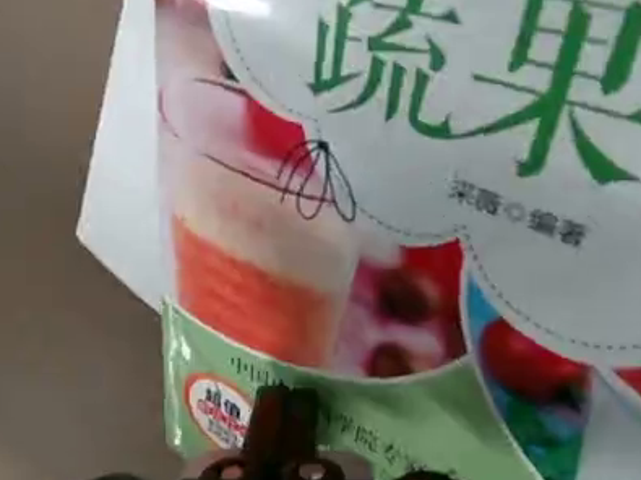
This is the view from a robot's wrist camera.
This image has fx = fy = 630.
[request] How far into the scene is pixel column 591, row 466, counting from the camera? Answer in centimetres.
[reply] Around 11.5 centimetres
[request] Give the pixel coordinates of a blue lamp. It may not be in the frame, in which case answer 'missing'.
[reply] missing
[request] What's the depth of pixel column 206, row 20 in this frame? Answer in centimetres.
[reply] Around 12.7 centimetres
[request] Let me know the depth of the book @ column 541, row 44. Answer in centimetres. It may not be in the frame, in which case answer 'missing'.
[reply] Around 9.4 centimetres
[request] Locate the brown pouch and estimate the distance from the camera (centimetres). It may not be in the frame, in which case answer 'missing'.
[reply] missing
